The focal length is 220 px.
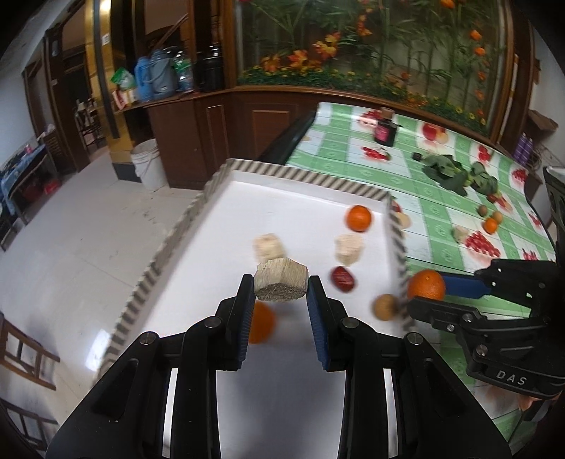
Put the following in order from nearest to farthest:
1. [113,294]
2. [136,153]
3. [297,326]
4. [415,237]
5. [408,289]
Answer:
1. [408,289]
2. [297,326]
3. [415,237]
4. [113,294]
5. [136,153]

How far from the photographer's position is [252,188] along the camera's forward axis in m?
0.292

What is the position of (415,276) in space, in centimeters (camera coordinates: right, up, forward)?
(10.1, -3.5, 13.8)

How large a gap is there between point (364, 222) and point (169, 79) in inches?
58.96

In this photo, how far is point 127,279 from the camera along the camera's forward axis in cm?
102.4

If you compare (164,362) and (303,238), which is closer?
(164,362)

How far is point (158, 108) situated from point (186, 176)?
56.8cm

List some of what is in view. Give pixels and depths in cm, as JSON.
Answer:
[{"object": "beige cut chunk", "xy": [281, 284], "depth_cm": 10.8}, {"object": "white tray", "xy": [304, 201], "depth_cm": 28.1}, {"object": "brown round fruit", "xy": [385, 307], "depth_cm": 16.6}]

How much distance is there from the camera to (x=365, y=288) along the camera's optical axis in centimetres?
19.9

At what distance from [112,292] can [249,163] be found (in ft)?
4.064

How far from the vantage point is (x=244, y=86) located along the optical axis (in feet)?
3.646

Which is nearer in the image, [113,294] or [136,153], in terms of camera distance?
[113,294]

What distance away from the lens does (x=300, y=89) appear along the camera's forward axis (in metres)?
1.037

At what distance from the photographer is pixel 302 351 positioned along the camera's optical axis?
156 mm

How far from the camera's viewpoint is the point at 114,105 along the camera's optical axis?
1142mm

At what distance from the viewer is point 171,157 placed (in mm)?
1404

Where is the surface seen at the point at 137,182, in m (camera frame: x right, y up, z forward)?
(-1.347, 0.455, 1.710)

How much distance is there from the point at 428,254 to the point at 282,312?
20.0 centimetres
